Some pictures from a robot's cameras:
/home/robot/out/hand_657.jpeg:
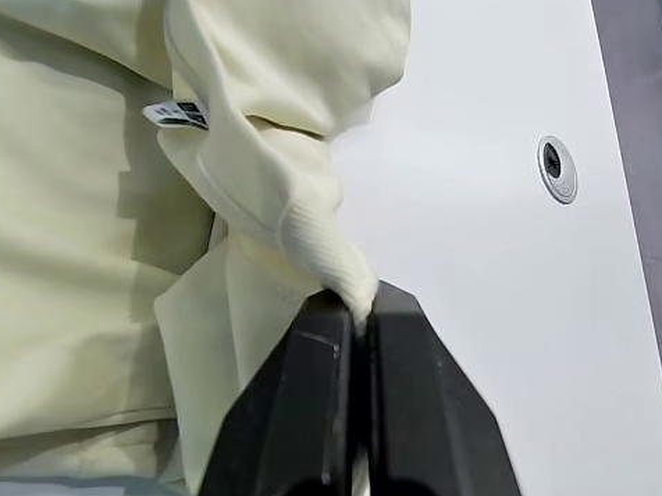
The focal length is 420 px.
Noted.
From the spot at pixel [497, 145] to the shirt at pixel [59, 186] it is 0.259 metres.
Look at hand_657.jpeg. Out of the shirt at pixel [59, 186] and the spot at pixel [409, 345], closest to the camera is the spot at pixel [409, 345].
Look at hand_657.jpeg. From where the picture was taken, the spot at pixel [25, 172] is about 0.134 metres away.
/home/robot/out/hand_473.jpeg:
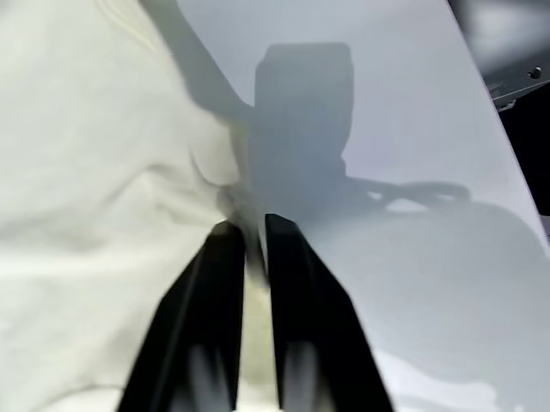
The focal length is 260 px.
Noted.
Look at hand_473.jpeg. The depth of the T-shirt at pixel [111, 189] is 0.123 metres.
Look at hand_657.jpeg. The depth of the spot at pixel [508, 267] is 0.268 metres.
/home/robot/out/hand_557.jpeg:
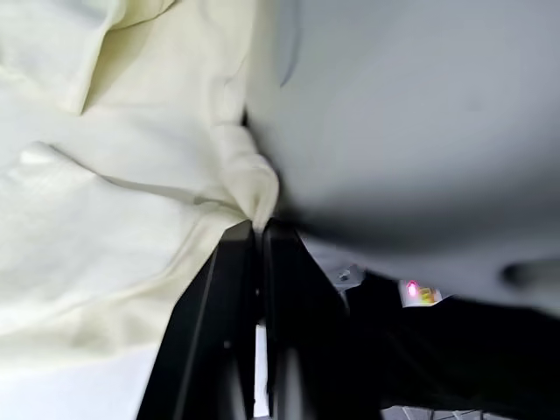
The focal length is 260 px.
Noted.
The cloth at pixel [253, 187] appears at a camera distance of 0.091 metres.
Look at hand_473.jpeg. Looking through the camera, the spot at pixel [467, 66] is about 0.112 metres away.
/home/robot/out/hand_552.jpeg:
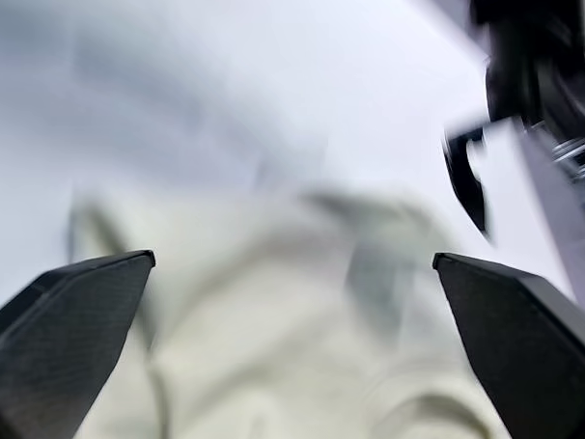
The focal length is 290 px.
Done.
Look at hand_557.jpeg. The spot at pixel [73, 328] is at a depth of 0.126 metres.
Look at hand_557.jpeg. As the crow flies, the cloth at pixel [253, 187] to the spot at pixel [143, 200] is 0.061 metres.
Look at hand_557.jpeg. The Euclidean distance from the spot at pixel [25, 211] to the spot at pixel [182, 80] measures 0.095 metres.
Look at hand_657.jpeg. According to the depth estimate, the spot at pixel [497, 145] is 0.293 metres from the camera.
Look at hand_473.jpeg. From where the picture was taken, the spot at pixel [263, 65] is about 0.124 metres away.
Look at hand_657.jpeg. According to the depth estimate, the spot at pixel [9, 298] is 0.126 metres from the camera.
